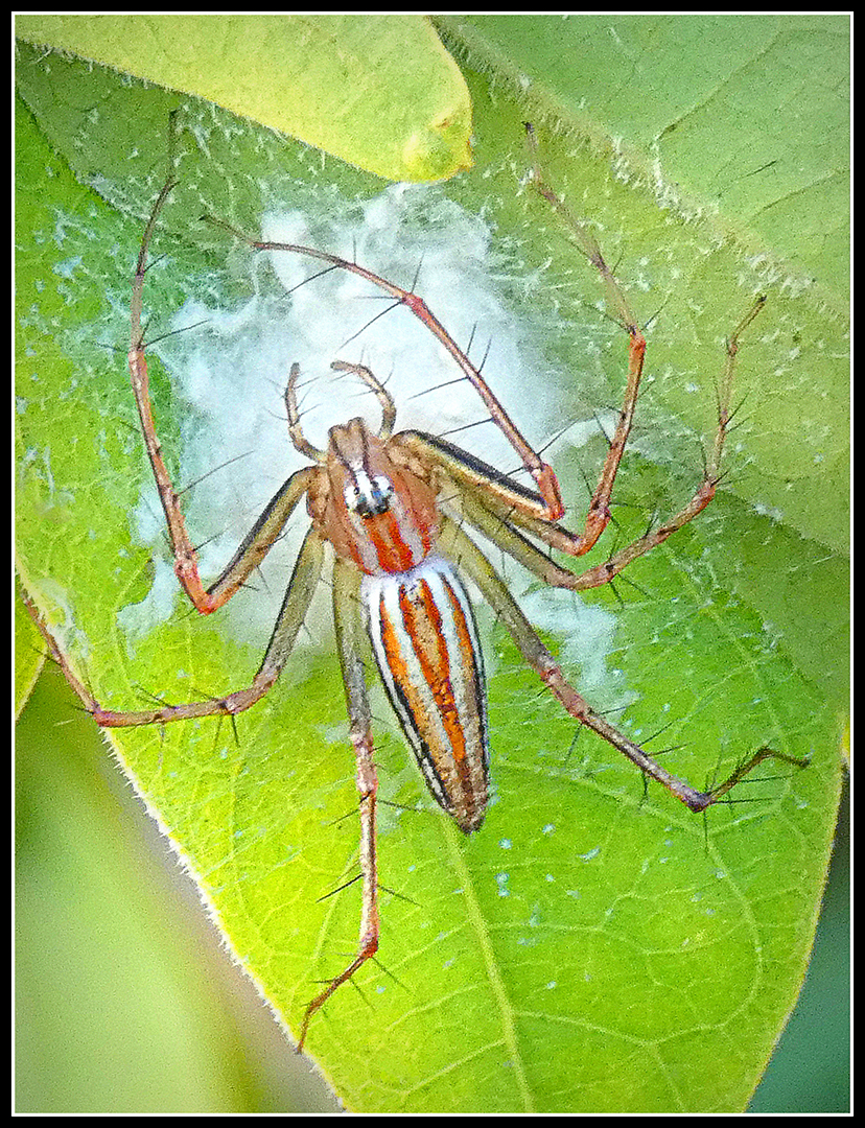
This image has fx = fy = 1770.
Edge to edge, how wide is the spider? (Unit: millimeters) approximately 16 mm
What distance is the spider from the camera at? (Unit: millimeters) approximately 38 mm
